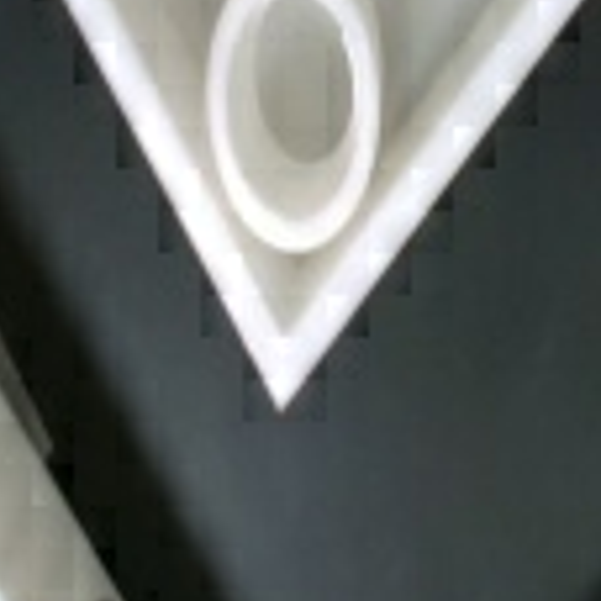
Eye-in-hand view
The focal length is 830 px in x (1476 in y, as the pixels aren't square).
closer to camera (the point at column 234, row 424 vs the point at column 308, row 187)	The point at column 308, row 187
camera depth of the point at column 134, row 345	20.1 centimetres
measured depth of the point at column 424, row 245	19.0 centimetres
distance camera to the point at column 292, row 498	20.5 centimetres
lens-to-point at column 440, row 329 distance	19.3 centimetres
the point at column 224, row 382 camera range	20.1 centimetres
